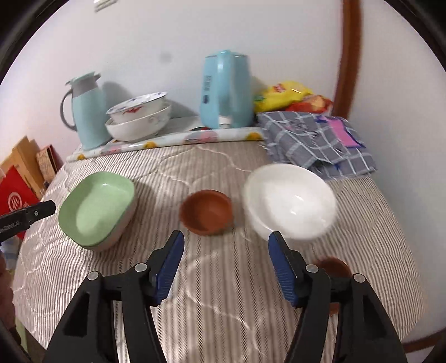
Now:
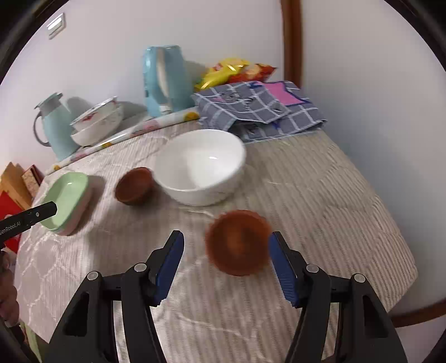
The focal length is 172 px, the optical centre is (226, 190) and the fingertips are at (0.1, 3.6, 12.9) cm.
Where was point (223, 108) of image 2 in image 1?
[299, 141]
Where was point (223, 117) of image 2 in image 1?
[301, 152]
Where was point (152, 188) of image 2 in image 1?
[230, 220]
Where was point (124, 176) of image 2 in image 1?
[191, 196]
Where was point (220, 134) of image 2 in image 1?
[309, 174]
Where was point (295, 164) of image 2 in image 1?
[355, 210]
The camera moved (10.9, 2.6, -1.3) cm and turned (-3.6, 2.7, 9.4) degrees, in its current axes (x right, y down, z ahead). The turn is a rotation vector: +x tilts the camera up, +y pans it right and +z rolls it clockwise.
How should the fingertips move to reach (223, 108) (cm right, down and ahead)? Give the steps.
In image 1: (299, 141)
Lens distortion: too large to triangulate
Depth by eye ≈ 29.6 cm
Right of the camera ≈ -0.6 cm
Down from the camera ≈ -15.2 cm
From the fingertips = (right, down, depth) - fingertips = (-0.6, -15.2, 29.6) - (0.1, 3.6, 12.9) = (-0.7, -18.8, 16.7) cm
Between the fingers? no
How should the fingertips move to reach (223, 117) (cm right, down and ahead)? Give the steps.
In image 1: (301, 152)
Lens distortion: too large to triangulate
Depth by eye ≈ 28.4 cm
Right of the camera ≈ -0.6 cm
Down from the camera ≈ -12.7 cm
From the fingertips = (right, down, depth) - fingertips = (-0.6, -12.7, 28.4) - (0.1, 3.6, 12.9) = (-0.7, -16.3, 15.5) cm
Between the fingers? no
